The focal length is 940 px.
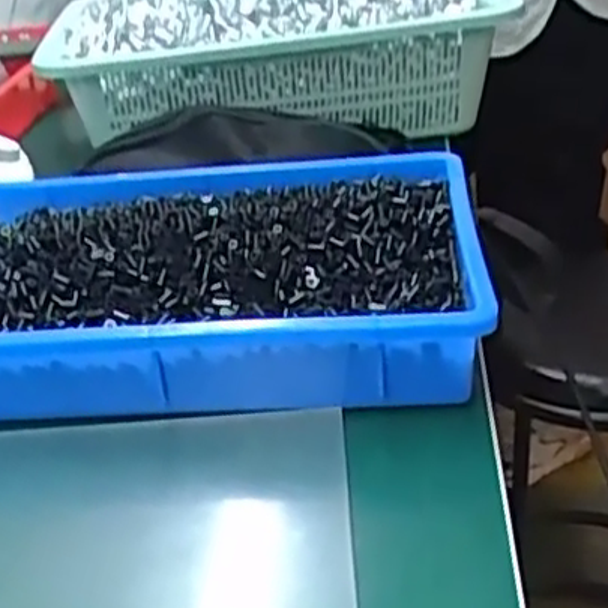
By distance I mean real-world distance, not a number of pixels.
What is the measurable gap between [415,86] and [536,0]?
0.49 metres

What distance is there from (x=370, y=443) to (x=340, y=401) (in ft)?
0.11

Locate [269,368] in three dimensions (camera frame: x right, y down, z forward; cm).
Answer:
(-1.9, 3.6, 51.8)

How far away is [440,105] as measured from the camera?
90.4 cm

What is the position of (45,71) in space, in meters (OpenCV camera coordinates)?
(-0.231, -0.207, 0.853)

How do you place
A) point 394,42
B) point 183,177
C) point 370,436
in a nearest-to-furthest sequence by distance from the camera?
point 370,436, point 183,177, point 394,42

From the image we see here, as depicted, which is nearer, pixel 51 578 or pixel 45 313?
pixel 51 578

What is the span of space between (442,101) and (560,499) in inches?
41.39

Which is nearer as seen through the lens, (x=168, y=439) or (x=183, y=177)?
(x=168, y=439)

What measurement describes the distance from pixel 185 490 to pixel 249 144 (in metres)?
0.34

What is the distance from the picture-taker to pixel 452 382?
523 millimetres

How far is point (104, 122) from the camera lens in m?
0.89

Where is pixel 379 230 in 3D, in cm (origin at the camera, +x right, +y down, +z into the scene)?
(4.8, -4.6, 60.7)

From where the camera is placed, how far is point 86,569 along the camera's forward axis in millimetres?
433

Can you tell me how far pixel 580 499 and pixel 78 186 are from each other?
51.68 inches

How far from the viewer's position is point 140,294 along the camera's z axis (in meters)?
0.56

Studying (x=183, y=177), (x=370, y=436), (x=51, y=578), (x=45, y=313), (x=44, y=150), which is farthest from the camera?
(x=44, y=150)

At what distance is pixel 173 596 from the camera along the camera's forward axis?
0.41 meters

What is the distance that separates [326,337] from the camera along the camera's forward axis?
1.632ft

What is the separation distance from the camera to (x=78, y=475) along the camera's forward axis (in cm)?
49.4

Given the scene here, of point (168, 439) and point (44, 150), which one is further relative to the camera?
point (44, 150)

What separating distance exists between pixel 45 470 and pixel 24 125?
2.300 ft

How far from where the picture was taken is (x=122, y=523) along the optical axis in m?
0.46
